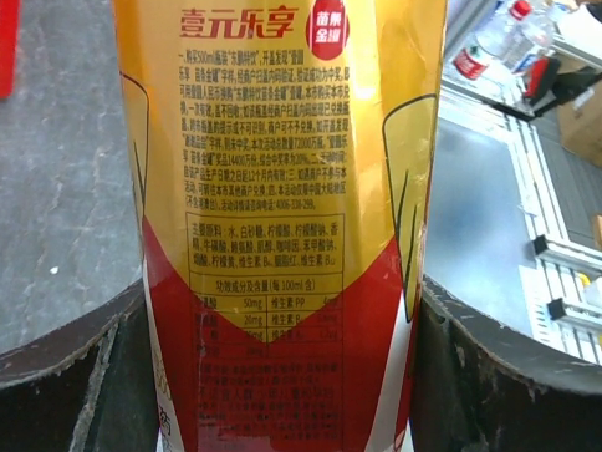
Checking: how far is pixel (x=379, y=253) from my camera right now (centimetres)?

Around 10 cm.

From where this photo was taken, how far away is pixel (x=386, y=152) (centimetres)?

The depth is 9 cm.

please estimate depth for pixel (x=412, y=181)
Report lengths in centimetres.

Somewhere near 9 cm.

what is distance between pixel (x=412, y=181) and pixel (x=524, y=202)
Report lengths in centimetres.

Around 84 cm.

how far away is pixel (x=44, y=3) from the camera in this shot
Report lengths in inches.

Pixel (x=44, y=3) sits about 26 in away.

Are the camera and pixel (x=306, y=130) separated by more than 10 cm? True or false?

False.

